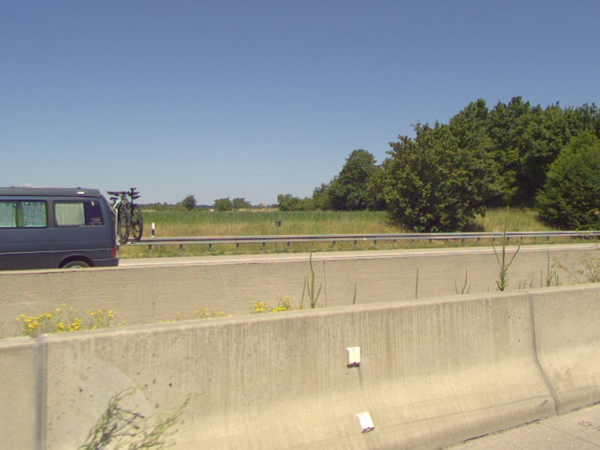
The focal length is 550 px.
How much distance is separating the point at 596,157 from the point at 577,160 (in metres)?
1.48

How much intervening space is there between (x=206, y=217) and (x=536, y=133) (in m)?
61.6

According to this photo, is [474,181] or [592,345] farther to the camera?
[474,181]

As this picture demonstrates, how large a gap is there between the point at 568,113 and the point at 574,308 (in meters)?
64.2

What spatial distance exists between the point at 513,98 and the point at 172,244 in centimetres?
7278

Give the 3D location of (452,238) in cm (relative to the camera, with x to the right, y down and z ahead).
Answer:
(857, 71, 3203)

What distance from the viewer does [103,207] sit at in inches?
279

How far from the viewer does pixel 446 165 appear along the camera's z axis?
126ft

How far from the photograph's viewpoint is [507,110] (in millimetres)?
71596

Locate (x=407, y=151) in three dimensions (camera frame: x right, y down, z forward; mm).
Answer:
(6950, -4599, 36446)

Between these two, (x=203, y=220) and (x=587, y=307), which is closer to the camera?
(x=587, y=307)

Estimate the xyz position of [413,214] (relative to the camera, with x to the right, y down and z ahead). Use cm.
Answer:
(768, -73, 3847)

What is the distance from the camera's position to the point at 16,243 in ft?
21.2

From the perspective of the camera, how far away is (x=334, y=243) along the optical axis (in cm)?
2702

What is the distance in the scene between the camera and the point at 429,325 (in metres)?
3.76

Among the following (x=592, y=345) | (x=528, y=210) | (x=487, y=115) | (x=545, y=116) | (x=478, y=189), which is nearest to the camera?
(x=592, y=345)

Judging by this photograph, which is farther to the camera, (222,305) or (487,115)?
(487,115)

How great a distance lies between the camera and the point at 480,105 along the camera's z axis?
260ft

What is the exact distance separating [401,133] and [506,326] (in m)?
35.7

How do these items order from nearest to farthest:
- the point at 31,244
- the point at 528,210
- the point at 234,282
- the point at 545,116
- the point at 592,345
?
the point at 592,345
the point at 234,282
the point at 31,244
the point at 528,210
the point at 545,116

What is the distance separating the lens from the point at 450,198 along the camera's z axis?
3894 centimetres

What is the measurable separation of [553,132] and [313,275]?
62.2 meters

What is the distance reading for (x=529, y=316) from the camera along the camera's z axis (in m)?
4.40
